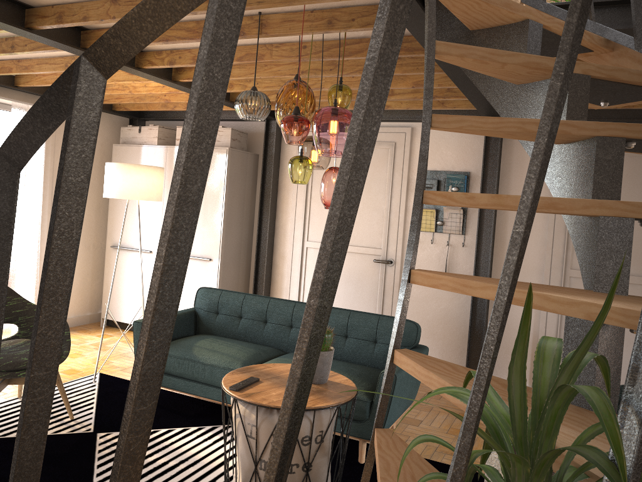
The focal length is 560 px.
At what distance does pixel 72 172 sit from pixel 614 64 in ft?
7.20

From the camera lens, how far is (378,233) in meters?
5.35

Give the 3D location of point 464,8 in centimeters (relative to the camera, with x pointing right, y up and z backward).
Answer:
(49, 71, -190)

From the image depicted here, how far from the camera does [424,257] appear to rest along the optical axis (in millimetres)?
5165

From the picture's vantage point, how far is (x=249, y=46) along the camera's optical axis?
139 inches

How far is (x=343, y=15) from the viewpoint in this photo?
2.75 metres

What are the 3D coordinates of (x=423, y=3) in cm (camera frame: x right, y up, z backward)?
(47, 97, -253)

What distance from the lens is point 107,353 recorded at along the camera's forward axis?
5111 mm

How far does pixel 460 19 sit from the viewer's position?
201 centimetres

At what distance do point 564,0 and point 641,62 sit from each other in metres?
2.91

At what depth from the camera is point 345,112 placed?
109 inches

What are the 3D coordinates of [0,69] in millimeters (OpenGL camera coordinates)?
(-2617, 1204, -4542)

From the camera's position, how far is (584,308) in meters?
1.20

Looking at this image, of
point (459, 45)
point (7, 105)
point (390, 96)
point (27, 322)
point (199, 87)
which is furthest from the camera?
point (7, 105)

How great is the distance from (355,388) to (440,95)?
7.90 feet

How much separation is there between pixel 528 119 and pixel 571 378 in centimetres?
97

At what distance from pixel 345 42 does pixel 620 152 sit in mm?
2026

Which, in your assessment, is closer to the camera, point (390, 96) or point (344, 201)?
point (344, 201)

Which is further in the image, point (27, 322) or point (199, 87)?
point (27, 322)

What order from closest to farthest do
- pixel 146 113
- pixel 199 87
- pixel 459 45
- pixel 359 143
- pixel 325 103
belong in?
pixel 359 143 → pixel 199 87 → pixel 459 45 → pixel 325 103 → pixel 146 113

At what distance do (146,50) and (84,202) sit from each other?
3.47 meters

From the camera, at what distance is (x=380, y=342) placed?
150 inches
